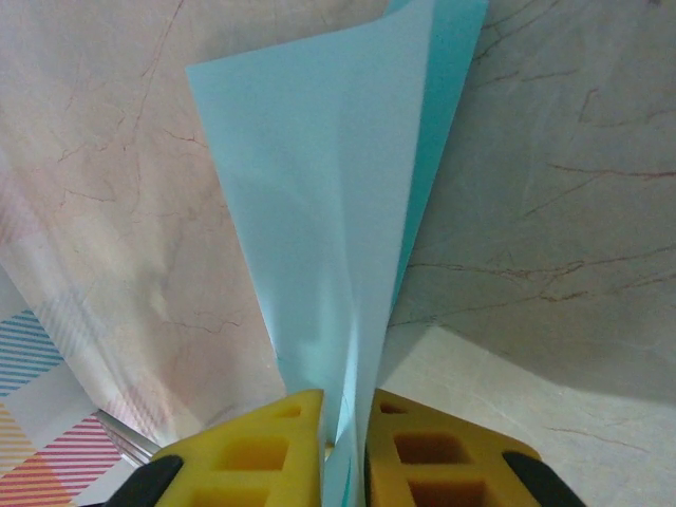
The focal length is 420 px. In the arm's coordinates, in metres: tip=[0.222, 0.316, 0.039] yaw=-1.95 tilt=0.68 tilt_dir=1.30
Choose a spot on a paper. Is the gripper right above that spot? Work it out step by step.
Paper: at (311, 120)
Where the gripper would land: (404, 343)
Offset right in the image ≈ -0.024 m
Offset up in the image ≈ 0.056 m
Image right, in the arm's axes = (cos(yaw), sin(yaw)) = (cos(-1.95), sin(-1.95)) = (-0.370, -0.929)
Image up, in the arm's axes = (-sin(yaw), cos(yaw)) = (0.929, -0.370)
Move = offset right · image right + offset up · image up = -0.024 · (-0.370, -0.929) + 0.056 · (0.929, -0.370) = (0.061, 0.002) m
Target = tip + move = (0.222, 0.316) + (0.061, 0.002) = (0.283, 0.318) m
Distance to move = √(0.061² + 0.002²) = 0.061 m
Lined up (within 0.02 m)? 0.061 ≥ 0.02, so no
